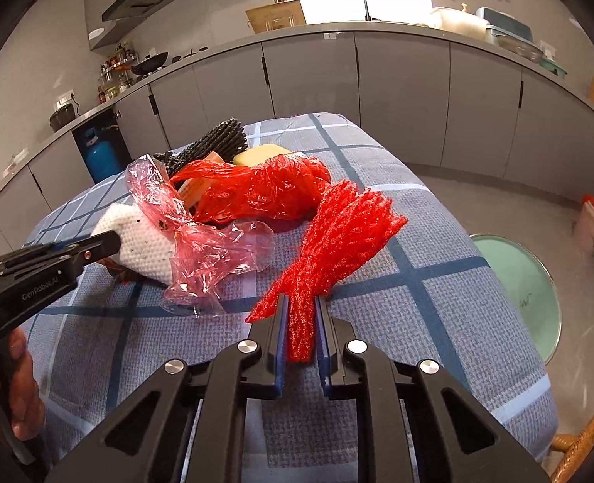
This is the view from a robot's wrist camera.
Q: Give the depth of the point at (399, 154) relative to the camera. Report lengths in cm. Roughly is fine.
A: 106 cm
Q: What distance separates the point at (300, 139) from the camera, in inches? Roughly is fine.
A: 13 in
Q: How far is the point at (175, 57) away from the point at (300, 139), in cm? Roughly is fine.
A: 154 cm
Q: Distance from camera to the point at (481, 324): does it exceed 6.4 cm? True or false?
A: True
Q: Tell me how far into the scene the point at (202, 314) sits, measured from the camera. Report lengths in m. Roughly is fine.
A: 0.14 m
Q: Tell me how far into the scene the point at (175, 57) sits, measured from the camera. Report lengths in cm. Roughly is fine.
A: 107 cm
